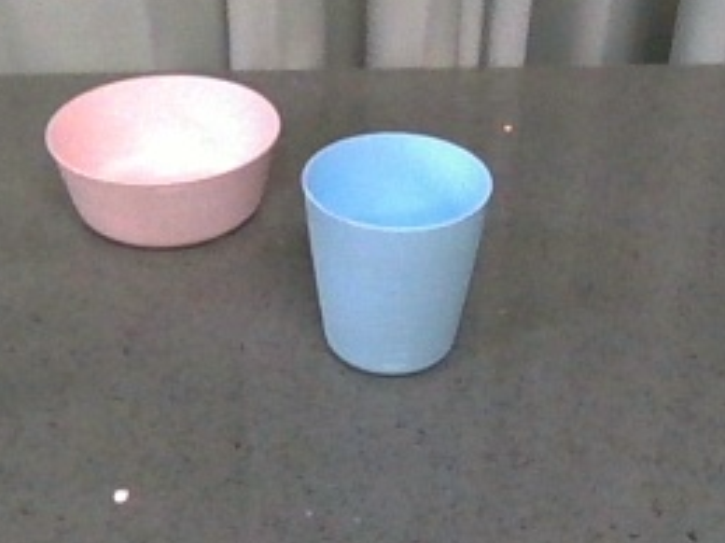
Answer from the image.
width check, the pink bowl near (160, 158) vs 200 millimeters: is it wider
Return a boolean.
False
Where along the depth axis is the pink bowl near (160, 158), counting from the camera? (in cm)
62.9
